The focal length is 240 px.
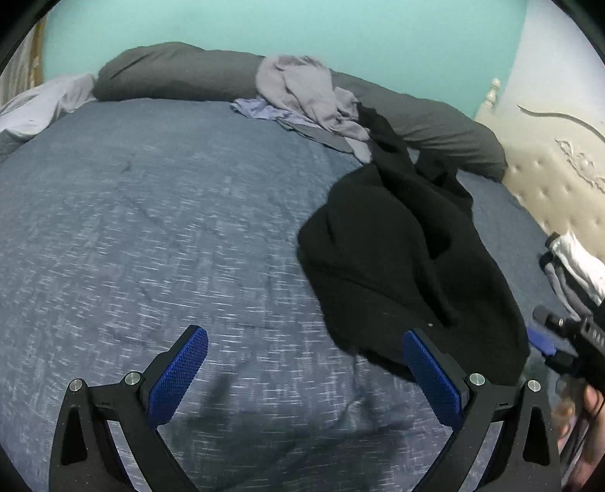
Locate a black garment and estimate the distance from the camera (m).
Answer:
(400, 245), 0.207 m

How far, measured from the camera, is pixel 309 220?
0.776 feet

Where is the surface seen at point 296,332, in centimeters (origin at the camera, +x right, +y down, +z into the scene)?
(-0.5, 7.2, 19.0)

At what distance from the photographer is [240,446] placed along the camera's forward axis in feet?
0.377

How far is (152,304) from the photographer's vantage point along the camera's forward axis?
166 millimetres

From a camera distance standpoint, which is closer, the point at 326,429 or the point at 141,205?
the point at 326,429

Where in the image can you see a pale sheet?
[36,106]

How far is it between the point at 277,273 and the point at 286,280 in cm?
1.1

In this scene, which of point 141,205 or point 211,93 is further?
point 211,93

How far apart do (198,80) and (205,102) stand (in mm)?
86

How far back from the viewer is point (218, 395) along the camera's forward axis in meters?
0.138

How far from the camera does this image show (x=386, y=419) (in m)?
0.150

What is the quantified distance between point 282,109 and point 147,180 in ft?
1.513

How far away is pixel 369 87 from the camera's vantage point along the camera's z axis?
29.76 inches

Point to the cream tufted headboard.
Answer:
(554, 179)

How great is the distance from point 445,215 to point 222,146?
378 millimetres

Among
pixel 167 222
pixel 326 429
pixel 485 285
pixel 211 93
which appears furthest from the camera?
pixel 211 93

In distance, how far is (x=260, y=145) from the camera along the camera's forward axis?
437 millimetres

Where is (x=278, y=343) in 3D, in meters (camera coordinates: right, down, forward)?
(-0.020, 0.078, 0.180)

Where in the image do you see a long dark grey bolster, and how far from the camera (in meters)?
(180, 71), 0.550 meters

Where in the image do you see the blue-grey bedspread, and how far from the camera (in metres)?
(148, 225), 0.220 metres

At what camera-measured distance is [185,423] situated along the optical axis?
0.378ft
